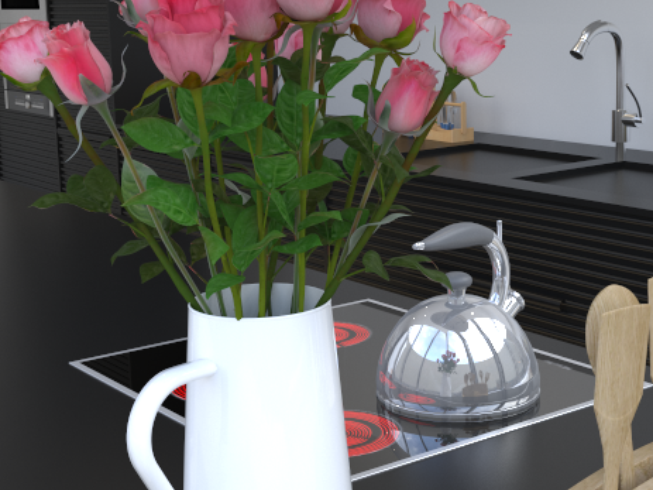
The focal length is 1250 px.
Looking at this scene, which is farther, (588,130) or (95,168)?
(588,130)

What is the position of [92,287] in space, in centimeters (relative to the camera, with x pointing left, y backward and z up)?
(44, -236, -8)

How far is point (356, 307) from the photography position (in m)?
2.14

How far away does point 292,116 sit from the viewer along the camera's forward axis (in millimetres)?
970

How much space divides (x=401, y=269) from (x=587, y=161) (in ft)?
2.14

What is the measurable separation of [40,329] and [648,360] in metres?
1.59

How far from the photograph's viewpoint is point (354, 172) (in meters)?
1.06

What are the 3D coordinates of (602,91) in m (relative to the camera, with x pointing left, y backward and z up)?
(-0.91, -4.10, 0.51)

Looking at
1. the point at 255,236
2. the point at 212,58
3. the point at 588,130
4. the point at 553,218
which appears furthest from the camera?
the point at 588,130

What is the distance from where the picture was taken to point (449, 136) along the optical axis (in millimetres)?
4318

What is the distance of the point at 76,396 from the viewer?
1734 millimetres

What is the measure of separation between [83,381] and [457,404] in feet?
1.81

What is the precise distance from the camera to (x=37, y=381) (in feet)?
5.91

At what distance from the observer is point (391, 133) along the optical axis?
1001mm

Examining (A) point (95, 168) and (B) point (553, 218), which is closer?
(A) point (95, 168)

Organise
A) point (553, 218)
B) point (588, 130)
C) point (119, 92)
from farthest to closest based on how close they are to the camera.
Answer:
point (119, 92), point (588, 130), point (553, 218)

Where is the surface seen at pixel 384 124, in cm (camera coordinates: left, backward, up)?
(-5, -98, 9)

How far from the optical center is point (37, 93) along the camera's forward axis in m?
5.92

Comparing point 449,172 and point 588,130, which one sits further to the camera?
point 588,130

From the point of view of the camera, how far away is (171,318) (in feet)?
6.96

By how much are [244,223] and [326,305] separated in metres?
0.11

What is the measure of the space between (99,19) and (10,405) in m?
3.78

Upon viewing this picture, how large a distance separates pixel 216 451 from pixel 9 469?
55 centimetres
